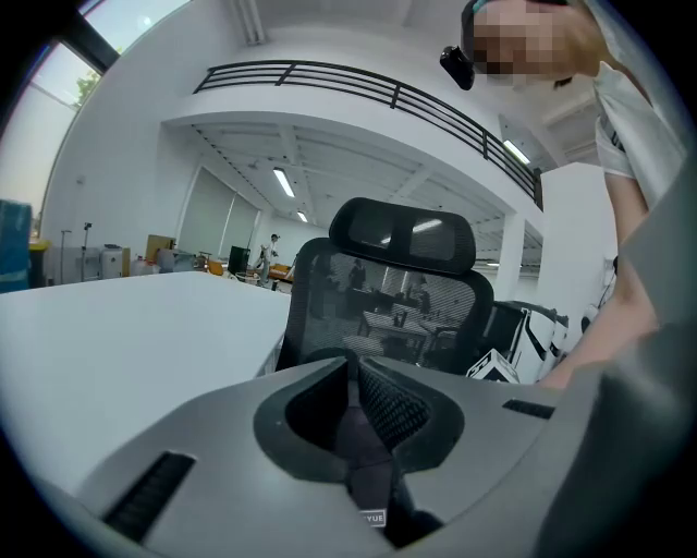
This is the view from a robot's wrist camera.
Depth estimate for the spot at <479, 304>, please.
0.34 meters
Roughly how far is the spot at <345, 146> from the spot at <281, 244> in the actual scene?
4.07 meters
Point to a chair, then give the depth in m.
<392, 293>, 0.41 meters
